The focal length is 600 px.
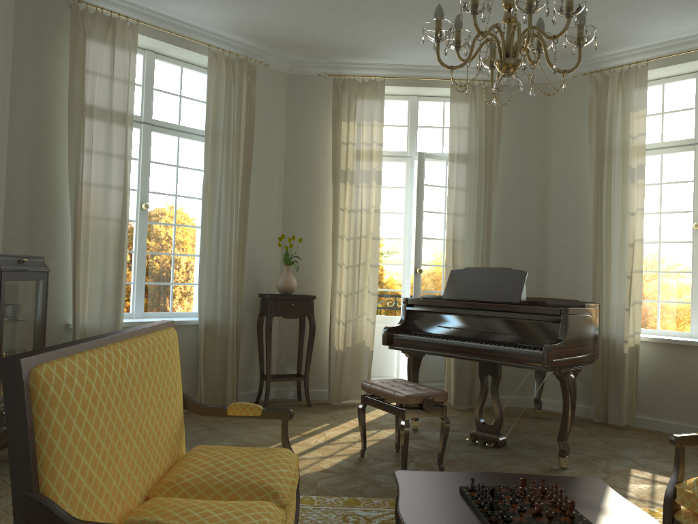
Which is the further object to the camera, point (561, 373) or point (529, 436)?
point (529, 436)

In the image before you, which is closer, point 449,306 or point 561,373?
point 561,373

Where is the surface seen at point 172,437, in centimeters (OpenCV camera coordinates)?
(-72, 71, 246)

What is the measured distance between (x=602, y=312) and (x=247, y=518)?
16.1ft

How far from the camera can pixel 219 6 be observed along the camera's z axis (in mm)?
5197

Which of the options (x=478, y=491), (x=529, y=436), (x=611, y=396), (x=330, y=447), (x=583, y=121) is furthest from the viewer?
(x=583, y=121)

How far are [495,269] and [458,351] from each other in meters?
0.75

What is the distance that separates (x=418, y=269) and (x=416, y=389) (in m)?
2.41

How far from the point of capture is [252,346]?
624cm

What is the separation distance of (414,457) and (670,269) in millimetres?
3286

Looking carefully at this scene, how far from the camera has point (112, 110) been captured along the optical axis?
4.97 m

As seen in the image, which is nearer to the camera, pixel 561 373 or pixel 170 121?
pixel 561 373

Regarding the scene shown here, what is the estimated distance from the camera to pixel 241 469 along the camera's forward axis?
226cm

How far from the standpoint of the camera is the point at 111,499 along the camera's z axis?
1.82m

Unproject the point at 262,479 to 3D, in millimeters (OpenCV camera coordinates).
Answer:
(-316, 791, 2196)

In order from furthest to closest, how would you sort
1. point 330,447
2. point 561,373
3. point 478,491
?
point 330,447 → point 561,373 → point 478,491

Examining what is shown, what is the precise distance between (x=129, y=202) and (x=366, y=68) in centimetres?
292

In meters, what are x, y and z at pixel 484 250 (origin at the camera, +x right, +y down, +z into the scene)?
(1.42, -0.12, 6.29)

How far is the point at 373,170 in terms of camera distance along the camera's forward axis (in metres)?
6.41

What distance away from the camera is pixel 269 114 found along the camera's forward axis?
20.9 feet

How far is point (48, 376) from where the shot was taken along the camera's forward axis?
1.53 metres

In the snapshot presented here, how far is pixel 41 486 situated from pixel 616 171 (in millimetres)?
5637

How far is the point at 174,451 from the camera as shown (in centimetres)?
247
